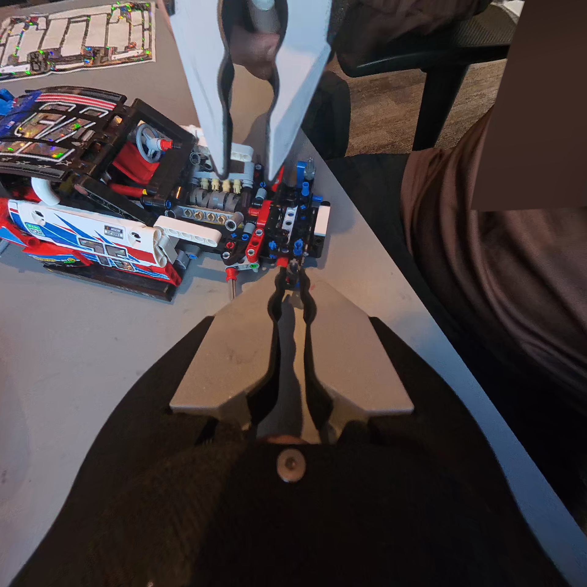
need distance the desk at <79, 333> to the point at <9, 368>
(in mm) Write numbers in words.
Forty-four millimetres

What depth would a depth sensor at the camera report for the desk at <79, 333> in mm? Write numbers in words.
One hundred sixty-seven millimetres

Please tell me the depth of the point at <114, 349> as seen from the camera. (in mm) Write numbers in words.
One hundred sixty-three millimetres

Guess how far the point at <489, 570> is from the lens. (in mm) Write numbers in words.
Thirty-eight millimetres

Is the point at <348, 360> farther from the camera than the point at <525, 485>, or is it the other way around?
The point at <525, 485>

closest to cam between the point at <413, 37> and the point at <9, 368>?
The point at <9, 368>

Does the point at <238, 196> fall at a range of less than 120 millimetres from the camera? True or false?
False

